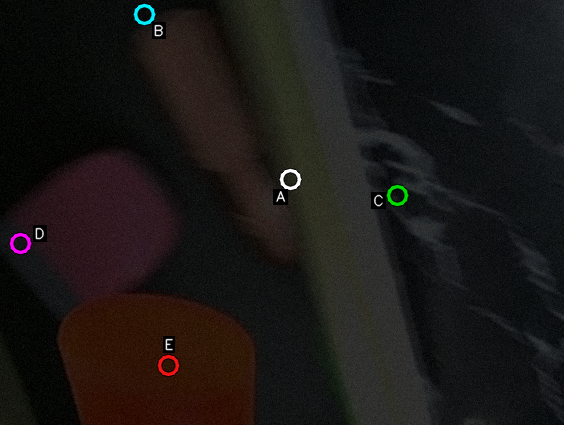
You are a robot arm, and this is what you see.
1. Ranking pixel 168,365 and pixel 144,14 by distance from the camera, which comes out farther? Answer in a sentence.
That would be pixel 144,14.
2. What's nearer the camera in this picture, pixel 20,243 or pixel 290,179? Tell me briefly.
Should be pixel 290,179.
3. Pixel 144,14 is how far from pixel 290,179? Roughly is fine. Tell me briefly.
Approximately 0.10 metres.
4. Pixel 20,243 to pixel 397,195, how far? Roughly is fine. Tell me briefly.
Approximately 0.13 metres.
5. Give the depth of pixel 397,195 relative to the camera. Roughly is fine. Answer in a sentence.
Pixel 397,195 sits about 0.30 metres away.
